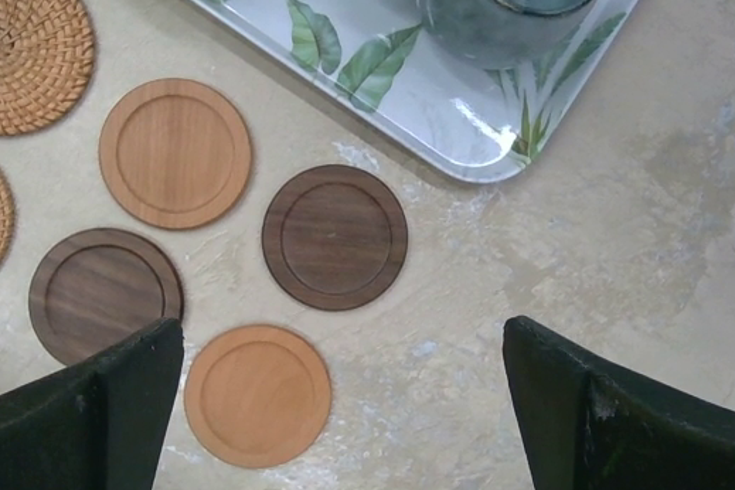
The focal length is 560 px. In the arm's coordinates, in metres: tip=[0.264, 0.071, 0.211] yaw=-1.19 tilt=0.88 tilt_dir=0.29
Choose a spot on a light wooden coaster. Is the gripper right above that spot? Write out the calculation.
Light wooden coaster: pixel (174, 150)
Spot straight below the gripper: (313, 287)
Error right in the image ≈ -0.083 m
Error up in the image ≈ 0.084 m
Image right, in the arm's axes = (cos(yaw), sin(yaw)) = (cos(-1.19), sin(-1.19)) = (0.372, -0.928)
Image up, in the arm's axes = (-sin(yaw), cos(yaw)) = (0.928, 0.372)
Move = error right × image right + error up × image up = -0.083 × (0.372, -0.928) + 0.084 × (0.928, 0.372) = (0.047, 0.108) m
Target = tip + move = (0.264, 0.071) + (0.047, 0.108) = (0.311, 0.179) m
Length of the move = √(0.047² + 0.108²) = 0.118 m
Lined up (within 0.02 m)? 0.118 ≥ 0.02, so no
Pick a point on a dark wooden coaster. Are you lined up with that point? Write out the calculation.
Dark wooden coaster: pixel (334, 224)
Spot straight below the gripper: (313, 287)
Error right in the image ≈ 0.013 m
Error up in the image ≈ 0.039 m
Image right, in the arm's axes = (cos(yaw), sin(yaw)) = (cos(-1.19), sin(-1.19)) = (0.372, -0.928)
Image up, in the arm's axes = (-sin(yaw), cos(yaw)) = (0.928, 0.372)
Move = error right × image right + error up × image up = 0.013 × (0.372, -0.928) + 0.039 × (0.928, 0.372) = (0.041, 0.002) m
Target = tip + move = (0.264, 0.071) + (0.041, 0.002) = (0.305, 0.073) m
Length of the move = √(0.041² + 0.002²) = 0.041 m
Lined up (within 0.02 m)? 0.041 ≥ 0.02, so no
